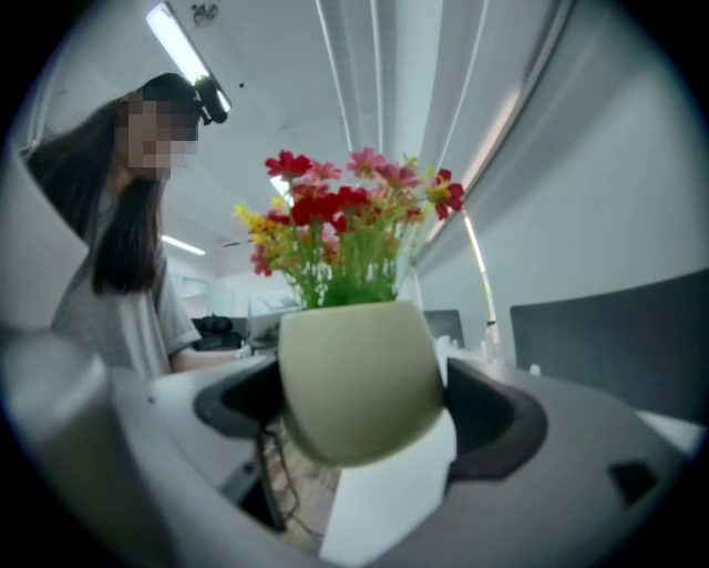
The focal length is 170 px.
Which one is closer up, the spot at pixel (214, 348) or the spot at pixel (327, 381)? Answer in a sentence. For the spot at pixel (214, 348) versus the spot at pixel (327, 381), closer to the camera is the spot at pixel (327, 381).
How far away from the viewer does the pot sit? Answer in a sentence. The range from the camera to the pot is 2.4 in.
